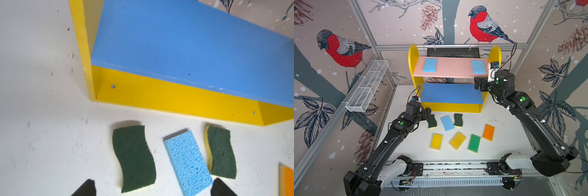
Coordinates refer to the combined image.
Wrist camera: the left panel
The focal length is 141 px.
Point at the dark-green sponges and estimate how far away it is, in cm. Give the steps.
Location: (134, 157)
Opposite edges: (118, 161), (151, 154)
Span in pixels = √((151 − 118)² + (161 − 154)²) = 34 px
Physical span ≈ 6.7 cm
Depth = focal length × physical span ÷ span in pixels = 141 × 6.7 ÷ 34 = 27.8 cm
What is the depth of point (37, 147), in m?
0.255
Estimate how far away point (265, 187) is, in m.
0.375
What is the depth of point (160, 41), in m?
0.237
